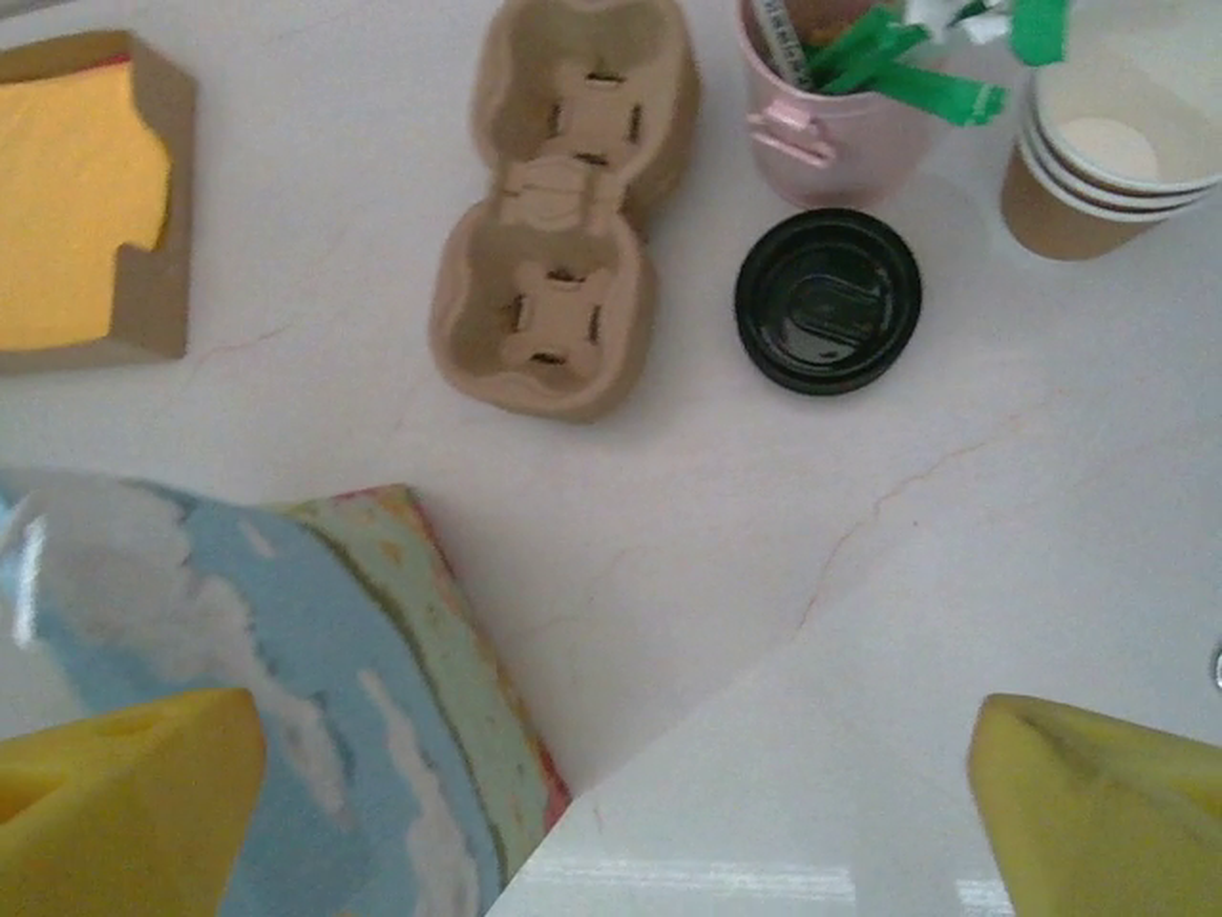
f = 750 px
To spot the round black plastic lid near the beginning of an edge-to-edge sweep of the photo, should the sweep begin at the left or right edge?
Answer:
right
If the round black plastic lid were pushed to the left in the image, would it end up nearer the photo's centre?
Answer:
yes
